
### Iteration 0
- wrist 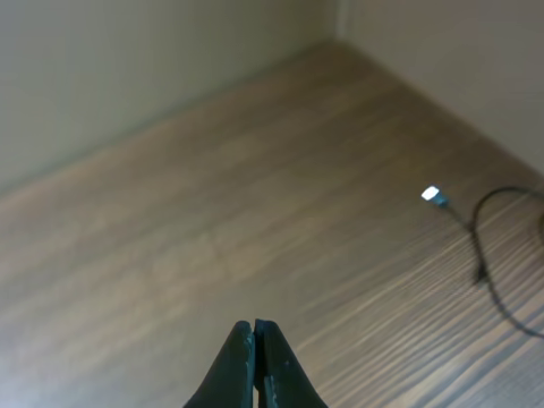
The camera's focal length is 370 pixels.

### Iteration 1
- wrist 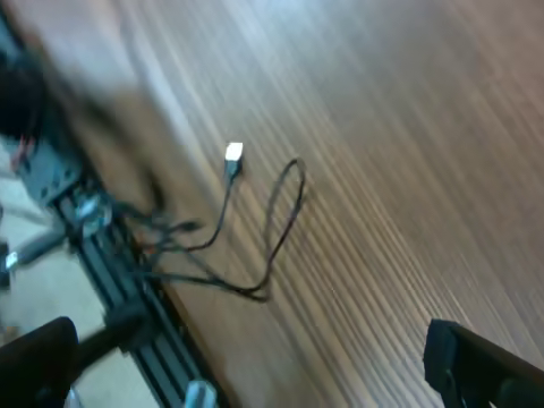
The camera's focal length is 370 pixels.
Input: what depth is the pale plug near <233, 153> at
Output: 0.346 m
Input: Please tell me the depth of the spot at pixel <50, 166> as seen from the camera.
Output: 0.354 m
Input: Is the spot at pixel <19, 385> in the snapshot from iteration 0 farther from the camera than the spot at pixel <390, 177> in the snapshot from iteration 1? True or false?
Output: True
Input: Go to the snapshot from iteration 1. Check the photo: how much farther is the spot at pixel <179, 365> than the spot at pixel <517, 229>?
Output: 0.047 m
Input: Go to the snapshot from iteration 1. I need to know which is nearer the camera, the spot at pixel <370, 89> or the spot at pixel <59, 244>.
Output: The spot at pixel <370, 89>
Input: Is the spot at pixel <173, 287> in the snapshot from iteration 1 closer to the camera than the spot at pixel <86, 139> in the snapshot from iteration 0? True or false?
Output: True
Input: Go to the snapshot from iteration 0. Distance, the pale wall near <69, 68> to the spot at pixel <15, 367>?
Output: 0.451 m
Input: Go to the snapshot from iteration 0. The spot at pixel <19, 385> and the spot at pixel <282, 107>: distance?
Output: 0.609 m
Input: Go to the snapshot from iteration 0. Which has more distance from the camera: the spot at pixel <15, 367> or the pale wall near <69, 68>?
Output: The pale wall near <69, 68>
